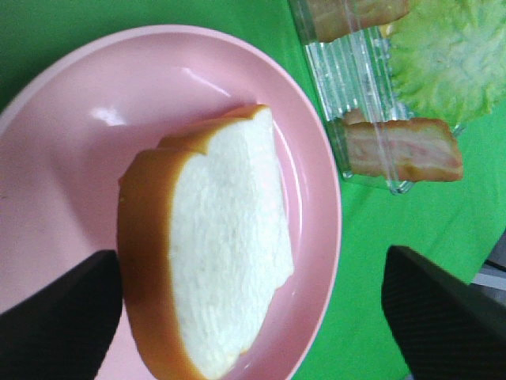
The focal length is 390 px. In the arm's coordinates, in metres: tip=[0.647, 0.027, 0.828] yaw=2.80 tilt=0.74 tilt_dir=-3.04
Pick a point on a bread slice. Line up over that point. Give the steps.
Bread slice: pixel (185, 332)
Going straight down, the gripper lands at: (127, 226)
Error right in the picture ≈ -0.019 m, after correcting for the viewing angle (in raw pixels, the point is right of the landing spot)
Error up in the picture ≈ -0.014 m
Picture right, in the arm's axes = (cos(yaw), sin(yaw)) = (cos(2.80), sin(2.80)) = (-0.942, 0.335)
Picture up, in the arm's axes = (-sin(yaw), cos(yaw)) = (-0.335, -0.942)
Move = error right × picture right + error up × picture up = -0.019 × (-0.942, 0.335) + (-0.014) × (-0.335, -0.942) = (0.023, 0.007) m
Goal = tip + move = (0.647, 0.027) + (0.023, 0.007) = (0.670, 0.034) m
Length of the move = √(0.023² + 0.007²) = 0.024 m
Lined up before moving (within 0.02 m)? 0.024 ≥ 0.02, so no
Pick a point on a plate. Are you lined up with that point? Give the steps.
Plate: pixel (129, 89)
Going straight down, the gripper lands at: (127, 226)
Error right in the picture ≈ 0.000 m
Error up in the picture ≈ 0.065 m
Picture right, in the arm's axes = (cos(yaw), sin(yaw)) = (cos(2.80), sin(2.80)) = (-0.942, 0.335)
Picture up, in the arm's axes = (-sin(yaw), cos(yaw)) = (-0.335, -0.942)
Move = error right × picture right + error up × picture up = 0.000 × (-0.942, 0.335) + 0.065 × (-0.335, -0.942) = (-0.022, -0.061) m
Goal = tip + move = (0.647, 0.027) + (-0.022, -0.061) = (0.625, -0.034) m
Length of the move = √((-0.022)² + (-0.061)²) = 0.065 m
Lined up (within 0.02 m)? 0.065 ≥ 0.02, so no
